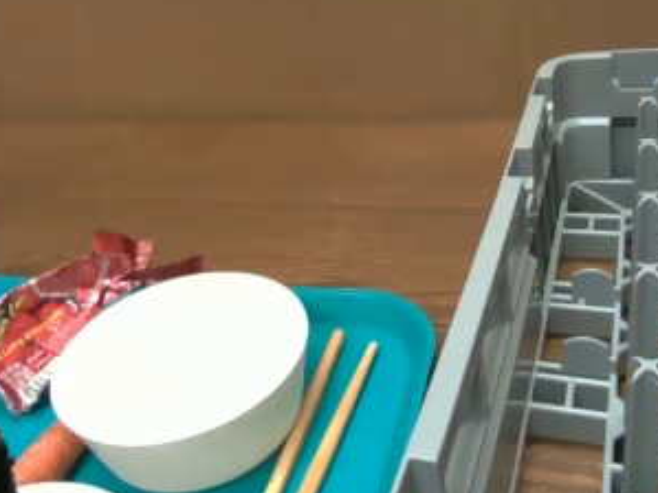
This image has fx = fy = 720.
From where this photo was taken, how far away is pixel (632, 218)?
The range from the camera to pixel (632, 218) is 42.1 centimeters.
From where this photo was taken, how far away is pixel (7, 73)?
The range from the camera to pixel (7, 73) is 82.1 centimeters.
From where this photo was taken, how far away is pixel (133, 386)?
The range from the camera to pixel (133, 386) is 33.3 centimeters.
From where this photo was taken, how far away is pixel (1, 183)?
The range from the camera to pixel (1, 183) is 69.1 centimeters.
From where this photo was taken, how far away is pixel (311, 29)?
The range from the camera to pixel (311, 29) is 64.5 centimeters.
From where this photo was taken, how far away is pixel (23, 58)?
The range from the camera to pixel (23, 58) is 79.9 centimeters.
